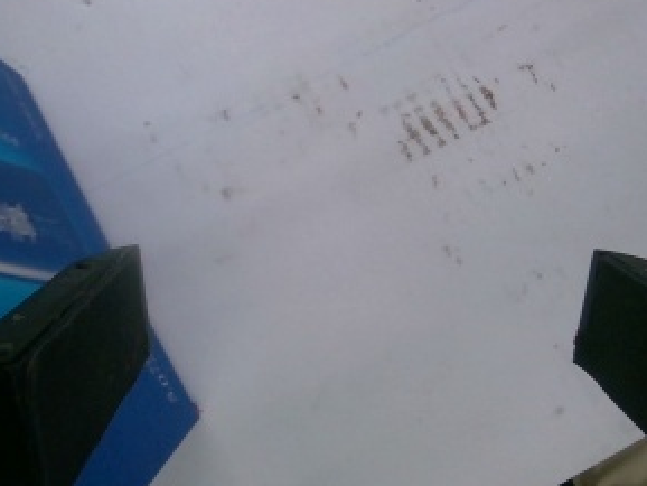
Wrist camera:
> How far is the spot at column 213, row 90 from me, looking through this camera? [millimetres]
311 mm.
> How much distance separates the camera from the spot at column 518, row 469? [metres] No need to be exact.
0.31 m.
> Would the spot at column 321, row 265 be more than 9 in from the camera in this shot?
Yes.
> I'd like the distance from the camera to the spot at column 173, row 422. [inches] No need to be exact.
10 in.
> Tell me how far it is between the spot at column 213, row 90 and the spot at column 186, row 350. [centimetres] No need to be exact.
17 cm.
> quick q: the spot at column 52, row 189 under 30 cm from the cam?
Yes.
